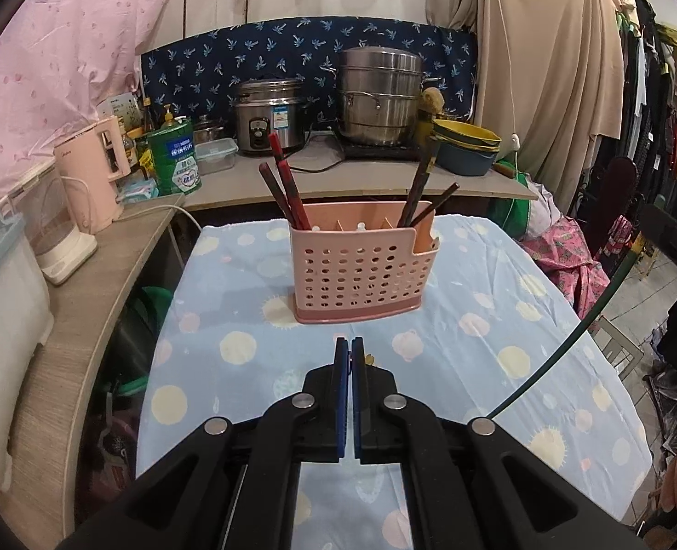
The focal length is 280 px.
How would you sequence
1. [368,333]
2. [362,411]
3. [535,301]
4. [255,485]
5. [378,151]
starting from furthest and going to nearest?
[378,151] → [535,301] → [368,333] → [362,411] → [255,485]

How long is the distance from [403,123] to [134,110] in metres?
1.075

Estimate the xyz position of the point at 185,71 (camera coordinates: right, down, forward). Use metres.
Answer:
(-0.643, -0.829, 0.812)

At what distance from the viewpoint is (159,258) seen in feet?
2.153

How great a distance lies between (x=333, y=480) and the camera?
0.739 ft

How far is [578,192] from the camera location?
2.995 feet

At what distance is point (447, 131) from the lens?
2.415ft

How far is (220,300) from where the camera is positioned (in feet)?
1.305

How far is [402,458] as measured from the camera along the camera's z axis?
64 mm

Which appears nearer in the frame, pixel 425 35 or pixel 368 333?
pixel 368 333

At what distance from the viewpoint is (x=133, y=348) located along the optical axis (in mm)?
498

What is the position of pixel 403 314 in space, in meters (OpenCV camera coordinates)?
(0.093, 0.057, 0.395)

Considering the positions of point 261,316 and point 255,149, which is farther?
point 255,149

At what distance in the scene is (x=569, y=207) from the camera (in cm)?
96.5

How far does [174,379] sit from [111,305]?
16.6cm

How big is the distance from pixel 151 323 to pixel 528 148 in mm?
1670

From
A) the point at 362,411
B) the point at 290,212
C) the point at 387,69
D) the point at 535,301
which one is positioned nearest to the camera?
the point at 362,411

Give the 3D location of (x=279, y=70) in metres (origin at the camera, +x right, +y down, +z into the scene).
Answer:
(-0.244, -0.810, 0.893)

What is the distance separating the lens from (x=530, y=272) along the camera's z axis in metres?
0.480

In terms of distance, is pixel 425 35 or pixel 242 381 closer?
pixel 242 381

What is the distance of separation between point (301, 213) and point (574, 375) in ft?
1.460

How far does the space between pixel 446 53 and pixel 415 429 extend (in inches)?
51.65

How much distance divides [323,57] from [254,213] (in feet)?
2.459
